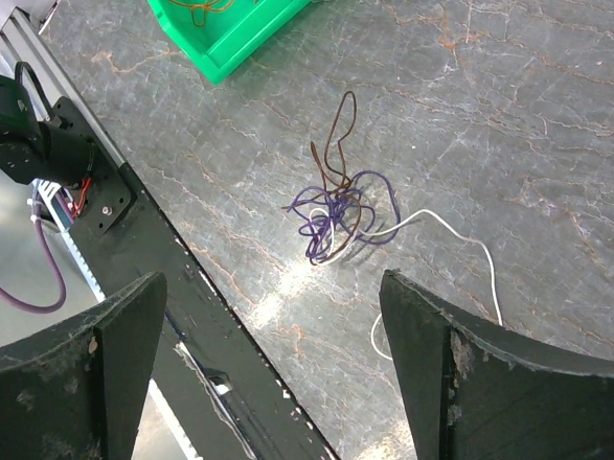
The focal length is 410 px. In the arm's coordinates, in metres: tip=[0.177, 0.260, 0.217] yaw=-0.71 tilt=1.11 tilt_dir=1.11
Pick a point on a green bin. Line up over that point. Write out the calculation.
Green bin: at (258, 28)
Where the gripper would land: (383, 291)
Offset right in the picture ≈ -0.091 m
Offset up in the picture ≈ 0.237 m
Picture right, in the arm's axes = (cos(yaw), sin(yaw)) = (cos(-0.71), sin(-0.71)) = (0.758, -0.652)
Picture up, in the arm's axes = (-sin(yaw), cos(yaw)) = (0.652, 0.758)
Move = offset right × picture right + offset up × picture up = -0.091 × (0.758, -0.652) + 0.237 × (0.652, 0.758) = (0.086, 0.239) m
Goal = tip + move = (0.177, 0.260) + (0.086, 0.239) = (0.263, 0.499) m
Length of the move = √(0.086² + 0.239²) = 0.254 m
Lined up before the move (within 0.02 m)? 0.254 ≥ 0.02, so no
